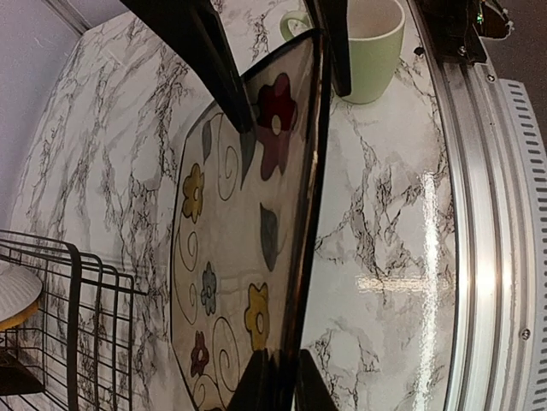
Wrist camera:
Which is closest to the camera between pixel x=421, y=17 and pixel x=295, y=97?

That would be pixel x=295, y=97.

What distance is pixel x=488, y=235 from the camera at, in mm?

Approximately 218 mm.

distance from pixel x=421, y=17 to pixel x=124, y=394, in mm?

They're about 599 mm apart.

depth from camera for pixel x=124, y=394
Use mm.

About 259 mm.

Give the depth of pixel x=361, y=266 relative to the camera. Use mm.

241 mm or so.

